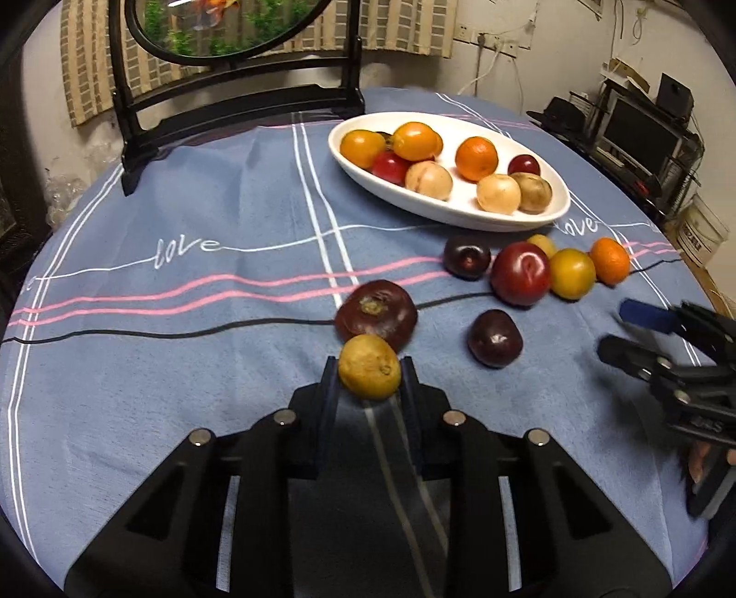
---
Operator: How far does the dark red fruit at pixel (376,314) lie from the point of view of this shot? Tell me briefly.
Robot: It's roughly 14.1 cm from the lens.
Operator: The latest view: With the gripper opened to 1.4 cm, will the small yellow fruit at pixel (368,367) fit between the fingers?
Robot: No
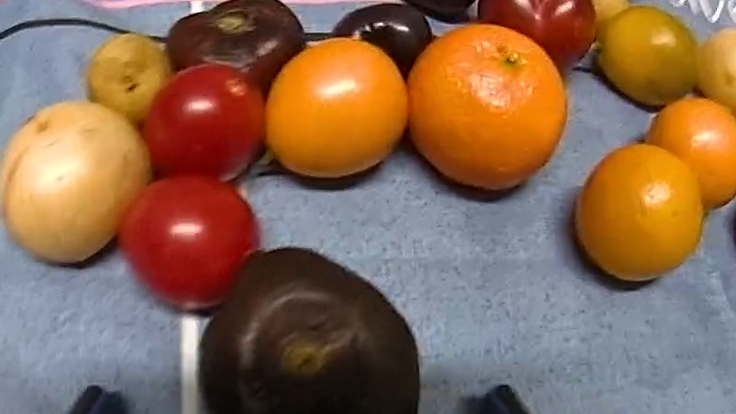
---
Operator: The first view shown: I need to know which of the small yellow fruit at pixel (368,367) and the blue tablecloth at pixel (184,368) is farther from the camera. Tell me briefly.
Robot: The farther one is the blue tablecloth.
